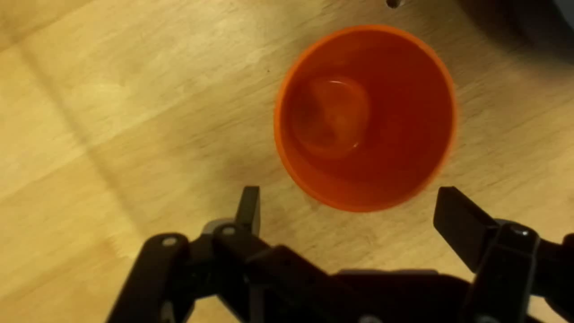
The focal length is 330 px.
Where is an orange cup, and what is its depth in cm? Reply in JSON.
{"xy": [365, 108], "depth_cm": 21.6}
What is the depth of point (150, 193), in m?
0.222
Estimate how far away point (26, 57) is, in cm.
20.5
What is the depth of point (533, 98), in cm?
22.4
